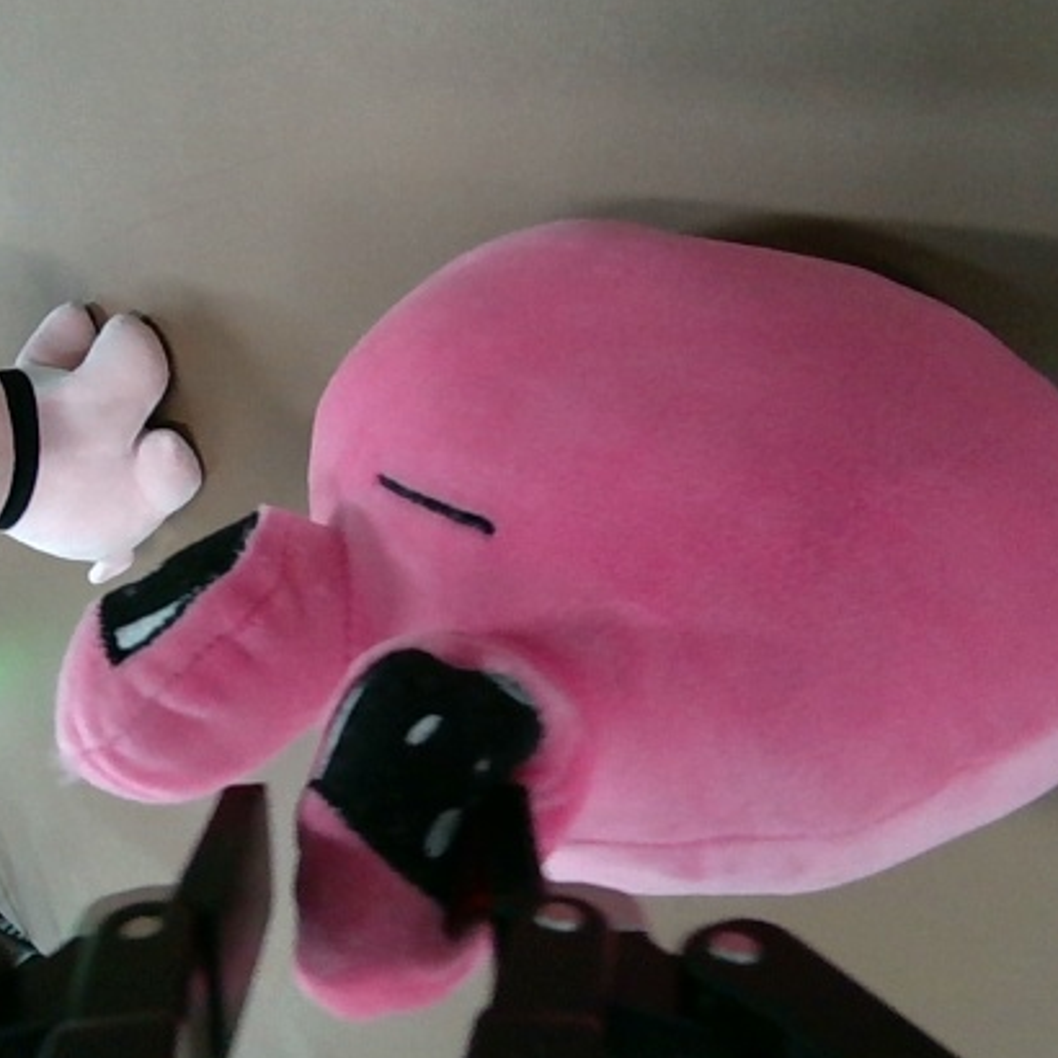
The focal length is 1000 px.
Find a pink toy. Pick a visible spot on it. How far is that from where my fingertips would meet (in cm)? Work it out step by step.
Where the fingertips would meet: at (371, 837), depth ~ 16.4 cm
Pink toy: at (708, 540), depth ~ 16.8 cm
Ahead = object depth - fingertip depth = 16.8 - 16.4 = 0.4 cm
Right of the fingertips ~ 5.7 cm
Down from the fingertips ~ -4.8 cm
Straight-line distance = sqrt(ahead**2 + right**2 + down**2) = sqrt(0.4**2 + 5.7**2 + (-4.8)**2) = 7.5 cm
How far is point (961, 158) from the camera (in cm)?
23.3
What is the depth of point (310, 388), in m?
0.414
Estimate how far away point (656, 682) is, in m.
0.165
